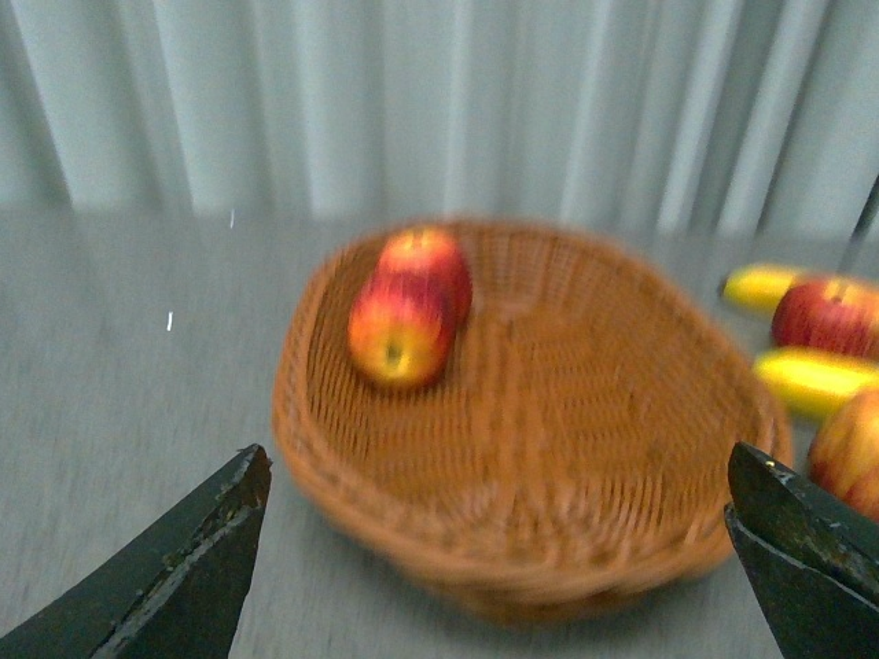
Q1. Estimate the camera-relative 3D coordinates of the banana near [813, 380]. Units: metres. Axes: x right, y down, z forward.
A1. (0.229, 0.027, 0.332)

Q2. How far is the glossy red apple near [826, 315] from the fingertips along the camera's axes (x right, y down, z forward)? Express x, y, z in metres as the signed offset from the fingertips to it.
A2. (0.245, -0.036, 0.255)

